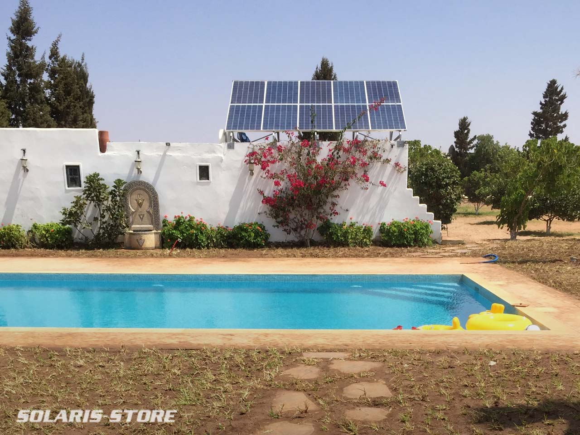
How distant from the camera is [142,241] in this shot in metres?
14.2

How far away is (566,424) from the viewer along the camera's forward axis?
374 cm

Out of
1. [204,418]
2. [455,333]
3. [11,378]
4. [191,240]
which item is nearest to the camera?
[204,418]

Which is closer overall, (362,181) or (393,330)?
(393,330)

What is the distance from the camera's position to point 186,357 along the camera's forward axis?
5328mm

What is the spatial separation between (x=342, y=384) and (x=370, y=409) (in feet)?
1.71

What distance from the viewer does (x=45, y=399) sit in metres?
4.29

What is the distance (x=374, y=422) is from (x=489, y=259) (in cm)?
925

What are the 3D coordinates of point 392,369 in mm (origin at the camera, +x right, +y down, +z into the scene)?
(1032, 1524, 4934)

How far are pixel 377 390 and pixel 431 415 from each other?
1.93 feet

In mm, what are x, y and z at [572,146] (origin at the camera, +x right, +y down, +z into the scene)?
(8688, -2177, 15062)

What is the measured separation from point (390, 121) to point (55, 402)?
13.0m

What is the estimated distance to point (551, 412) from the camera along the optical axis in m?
3.93

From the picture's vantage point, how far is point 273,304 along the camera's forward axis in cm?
985

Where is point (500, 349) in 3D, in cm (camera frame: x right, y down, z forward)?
(239, 150, 558)

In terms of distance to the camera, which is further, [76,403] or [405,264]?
[405,264]

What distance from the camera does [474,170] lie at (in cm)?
4878

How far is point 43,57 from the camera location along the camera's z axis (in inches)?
1125

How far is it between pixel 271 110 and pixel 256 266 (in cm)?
602

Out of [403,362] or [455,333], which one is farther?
[455,333]

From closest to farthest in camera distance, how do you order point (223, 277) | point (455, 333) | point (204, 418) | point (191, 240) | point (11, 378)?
point (204, 418), point (11, 378), point (455, 333), point (223, 277), point (191, 240)

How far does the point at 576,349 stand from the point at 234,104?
12.7 m

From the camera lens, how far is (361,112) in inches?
604
